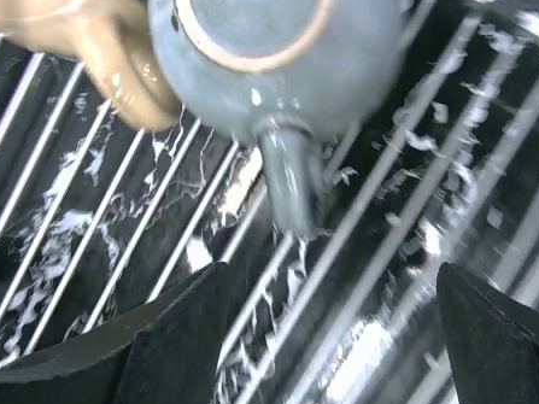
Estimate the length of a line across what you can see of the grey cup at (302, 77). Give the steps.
True span ≈ 8.2 cm
Edge pixels: (167, 77), (394, 77)
Apparent span = 394 - 167 = 227 px
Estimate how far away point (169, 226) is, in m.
0.295
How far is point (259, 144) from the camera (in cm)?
17.0
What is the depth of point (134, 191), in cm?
29.5
